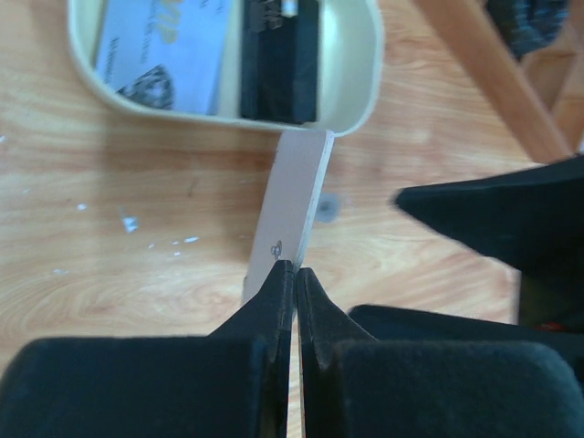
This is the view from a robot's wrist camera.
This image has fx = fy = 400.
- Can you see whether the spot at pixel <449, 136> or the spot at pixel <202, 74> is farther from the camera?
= spot at pixel <449, 136>
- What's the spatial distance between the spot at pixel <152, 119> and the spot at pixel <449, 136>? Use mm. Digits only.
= 292
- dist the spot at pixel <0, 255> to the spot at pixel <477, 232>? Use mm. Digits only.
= 254
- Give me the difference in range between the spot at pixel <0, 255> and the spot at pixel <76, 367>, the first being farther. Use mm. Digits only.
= 182
